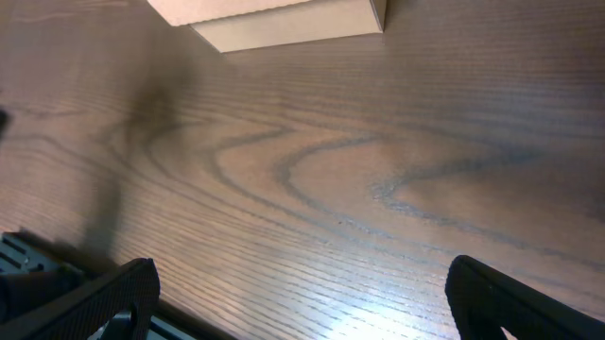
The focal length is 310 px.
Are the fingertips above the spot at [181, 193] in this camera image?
No.
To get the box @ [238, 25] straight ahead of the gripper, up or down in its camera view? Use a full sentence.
For the jaws to point directly at the box, the camera frame direction is up.
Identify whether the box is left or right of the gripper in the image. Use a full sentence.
Compared with the jaws, the box is off to the left.
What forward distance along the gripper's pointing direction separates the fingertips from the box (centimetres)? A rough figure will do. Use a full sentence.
The along-axis distance from the fingertips to the box works out to 25 cm.
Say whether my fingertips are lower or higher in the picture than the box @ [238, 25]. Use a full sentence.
The fingertips are lower in the picture.
